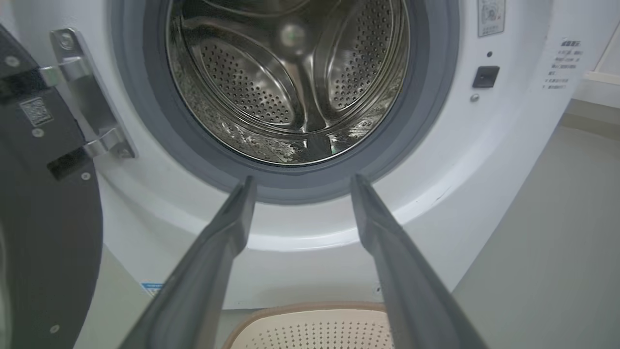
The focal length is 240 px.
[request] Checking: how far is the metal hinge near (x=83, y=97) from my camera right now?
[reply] ~24.2 cm
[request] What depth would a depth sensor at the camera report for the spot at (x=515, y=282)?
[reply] ~54.1 cm
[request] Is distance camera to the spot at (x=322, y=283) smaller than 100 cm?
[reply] yes
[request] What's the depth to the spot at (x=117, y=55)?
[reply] ~22.8 cm
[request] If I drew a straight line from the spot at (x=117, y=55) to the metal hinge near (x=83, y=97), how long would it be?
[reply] ~6.3 cm
